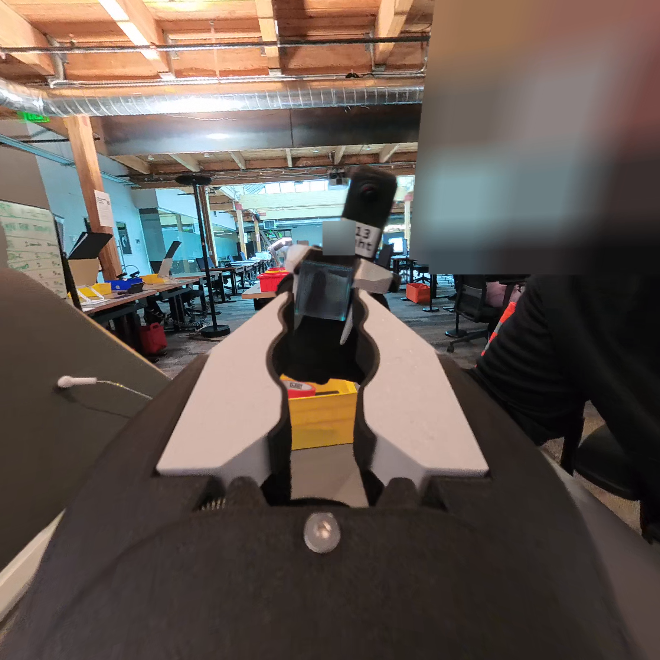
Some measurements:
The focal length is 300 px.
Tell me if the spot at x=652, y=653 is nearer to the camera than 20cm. No.
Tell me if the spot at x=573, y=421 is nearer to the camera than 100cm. Yes.
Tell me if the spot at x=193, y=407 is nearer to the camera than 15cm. Yes.
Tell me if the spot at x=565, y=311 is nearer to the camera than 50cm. Yes.
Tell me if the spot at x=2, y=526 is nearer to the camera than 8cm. No.
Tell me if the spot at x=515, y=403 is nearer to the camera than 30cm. No.
